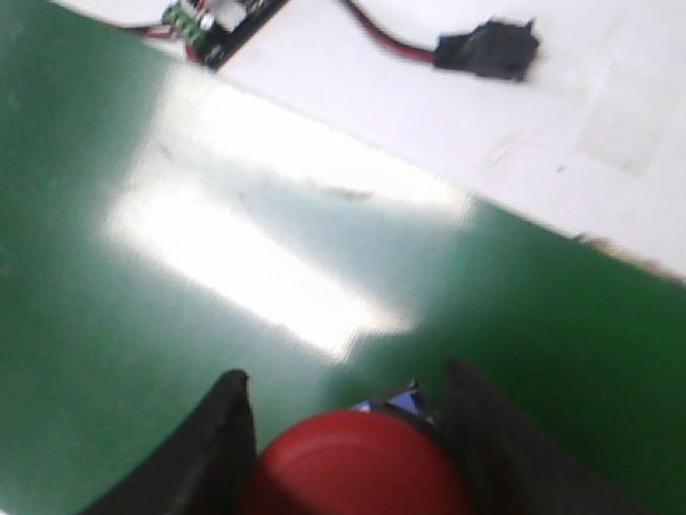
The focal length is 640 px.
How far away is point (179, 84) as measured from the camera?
0.21 m

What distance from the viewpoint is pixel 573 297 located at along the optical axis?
0.19 meters

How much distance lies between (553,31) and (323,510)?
24.2cm

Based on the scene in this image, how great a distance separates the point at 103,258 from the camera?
0.20 meters

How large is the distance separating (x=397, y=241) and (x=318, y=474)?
0.11m

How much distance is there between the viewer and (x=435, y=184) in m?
0.20

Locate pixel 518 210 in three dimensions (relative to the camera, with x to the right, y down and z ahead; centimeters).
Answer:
(7.2, -1.9, 26.3)

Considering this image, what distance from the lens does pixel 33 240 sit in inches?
8.18

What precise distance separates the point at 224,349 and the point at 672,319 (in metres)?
0.13

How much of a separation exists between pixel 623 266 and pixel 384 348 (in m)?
0.07

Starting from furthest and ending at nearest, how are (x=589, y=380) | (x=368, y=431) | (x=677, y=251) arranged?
1. (x=677, y=251)
2. (x=589, y=380)
3. (x=368, y=431)

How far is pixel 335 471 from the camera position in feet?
0.31

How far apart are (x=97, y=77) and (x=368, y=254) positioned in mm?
109

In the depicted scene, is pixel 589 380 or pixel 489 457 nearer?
pixel 489 457

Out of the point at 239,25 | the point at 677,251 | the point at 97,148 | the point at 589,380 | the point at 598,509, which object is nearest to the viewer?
the point at 598,509

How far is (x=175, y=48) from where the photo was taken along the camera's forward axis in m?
0.28

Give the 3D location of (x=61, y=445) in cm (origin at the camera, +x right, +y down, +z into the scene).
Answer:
(-8.6, 5.7, 19.8)

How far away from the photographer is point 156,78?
210 mm

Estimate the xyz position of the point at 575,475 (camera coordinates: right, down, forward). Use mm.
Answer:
(28, 26, 77)

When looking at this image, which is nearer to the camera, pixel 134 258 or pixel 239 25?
pixel 134 258

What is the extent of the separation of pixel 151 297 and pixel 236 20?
14.1 centimetres

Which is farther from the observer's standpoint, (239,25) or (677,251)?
(239,25)

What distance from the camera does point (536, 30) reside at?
273 mm
